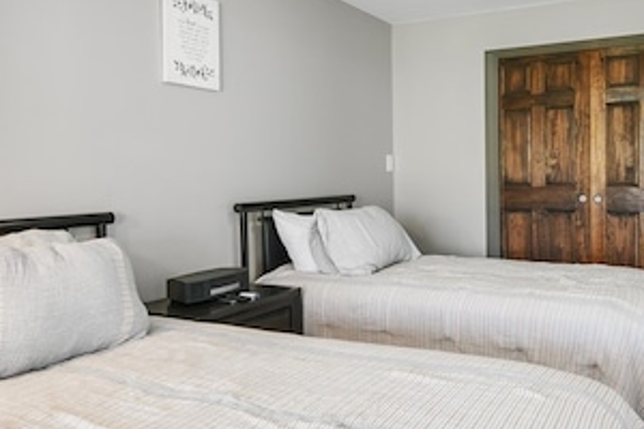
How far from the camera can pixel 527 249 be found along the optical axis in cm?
402

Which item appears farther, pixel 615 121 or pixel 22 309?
pixel 615 121

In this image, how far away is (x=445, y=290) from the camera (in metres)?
2.45

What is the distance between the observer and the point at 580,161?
367 centimetres

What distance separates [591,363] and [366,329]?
1.02 m

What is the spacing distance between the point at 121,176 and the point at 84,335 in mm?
992

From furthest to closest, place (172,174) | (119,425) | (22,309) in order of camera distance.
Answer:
(172,174) > (22,309) > (119,425)

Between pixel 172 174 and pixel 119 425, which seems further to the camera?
pixel 172 174

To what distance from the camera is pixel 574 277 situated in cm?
256

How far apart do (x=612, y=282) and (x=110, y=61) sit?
8.01ft

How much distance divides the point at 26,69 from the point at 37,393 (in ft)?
4.20

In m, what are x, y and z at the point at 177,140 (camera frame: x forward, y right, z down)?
(2.77, -0.65, -0.36)

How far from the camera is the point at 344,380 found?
1.40m

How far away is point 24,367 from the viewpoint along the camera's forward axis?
1.63 metres

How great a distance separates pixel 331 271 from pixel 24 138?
58.3 inches

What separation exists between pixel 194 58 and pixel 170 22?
19cm

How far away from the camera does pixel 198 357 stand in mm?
1678

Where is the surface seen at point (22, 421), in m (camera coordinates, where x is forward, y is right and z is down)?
(1.33, -0.61, 0.43)

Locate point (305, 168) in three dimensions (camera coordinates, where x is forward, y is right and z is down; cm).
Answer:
(351, -6, -30)

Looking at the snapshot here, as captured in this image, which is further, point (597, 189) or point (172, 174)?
point (597, 189)

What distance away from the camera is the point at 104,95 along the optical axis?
8.13 feet

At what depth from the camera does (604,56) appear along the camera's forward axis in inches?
139

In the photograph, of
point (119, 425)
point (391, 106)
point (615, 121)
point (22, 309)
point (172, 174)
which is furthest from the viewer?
point (391, 106)
